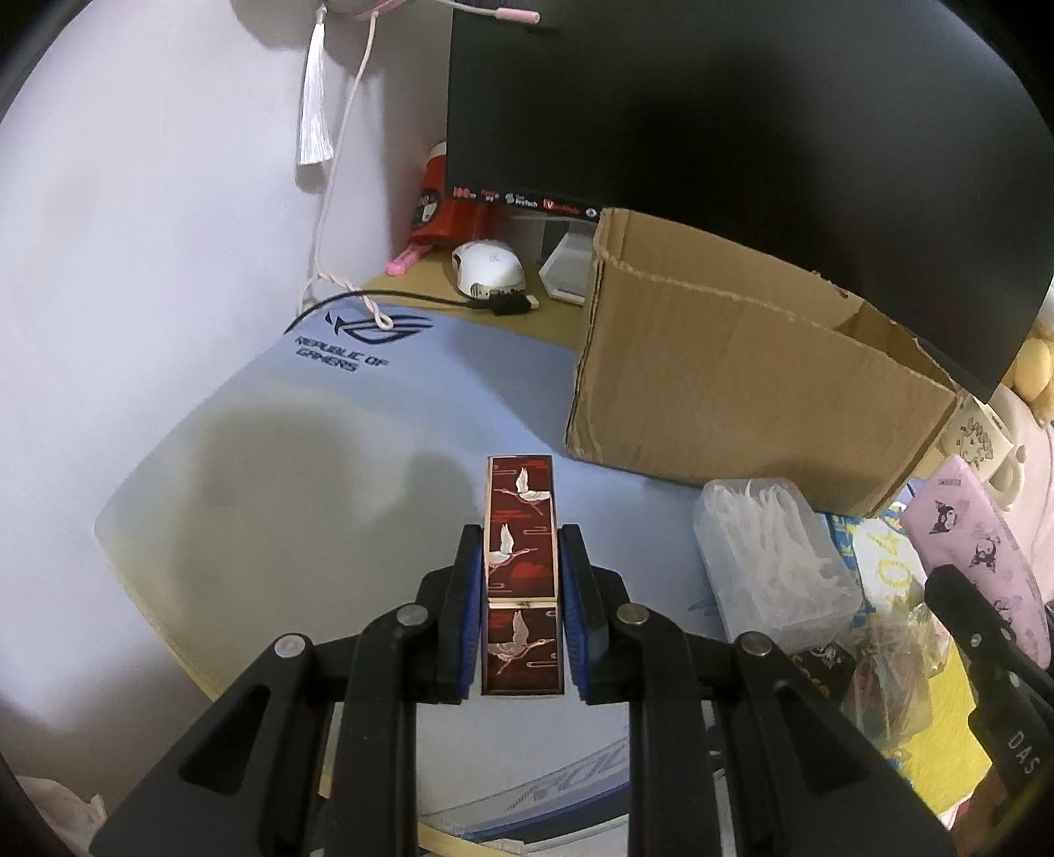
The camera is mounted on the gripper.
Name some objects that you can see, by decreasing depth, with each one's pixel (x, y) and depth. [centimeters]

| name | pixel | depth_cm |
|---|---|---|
| white computer mouse | [483, 268] | 34.1 |
| cardboard box | [704, 357] | 15.2 |
| clear plastic box | [743, 606] | 12.7 |

